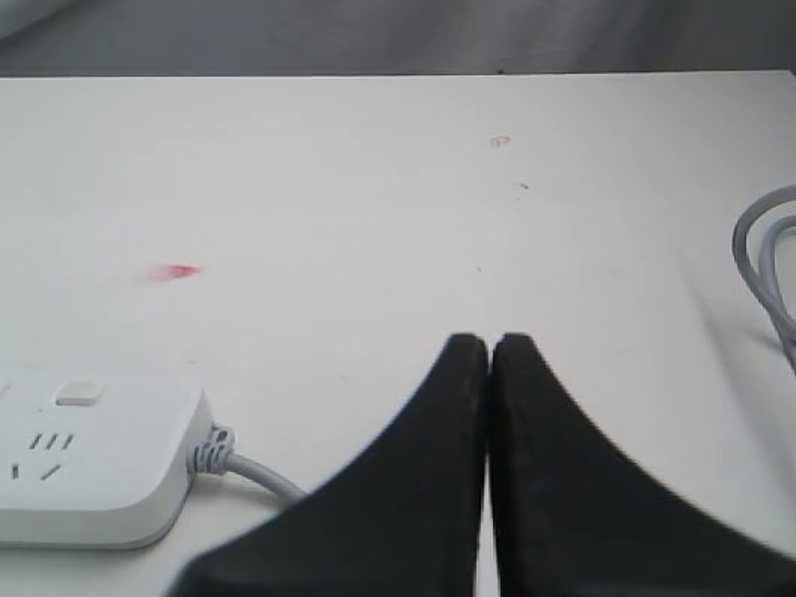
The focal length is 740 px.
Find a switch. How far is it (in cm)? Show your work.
Pixel: (77, 392)
Endpoints: (58, 394), (100, 394)
Apparent span = 100 - 58 = 42 px
Physical span ≈ 1.8 cm
Depth = focal length * physical span / apparent span = 740 * 1.8 / 42 = 31.7 cm
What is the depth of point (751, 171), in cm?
53.5
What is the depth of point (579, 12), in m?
0.942
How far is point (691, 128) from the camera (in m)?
0.589
